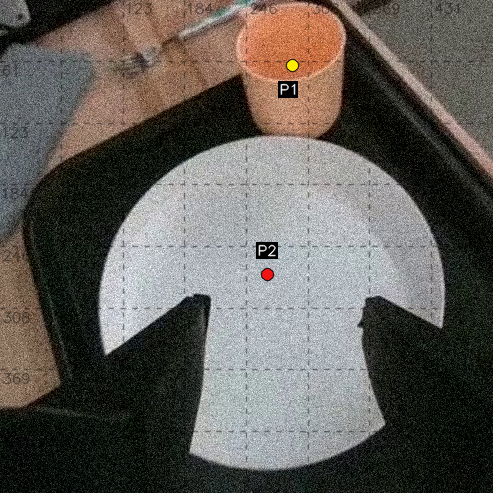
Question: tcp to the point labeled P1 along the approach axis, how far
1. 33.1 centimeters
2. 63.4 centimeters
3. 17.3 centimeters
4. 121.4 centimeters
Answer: 1.

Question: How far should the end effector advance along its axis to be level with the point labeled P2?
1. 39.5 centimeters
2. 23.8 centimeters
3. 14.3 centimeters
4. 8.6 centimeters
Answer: 2.

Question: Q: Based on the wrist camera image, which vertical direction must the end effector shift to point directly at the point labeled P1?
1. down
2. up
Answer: 2.

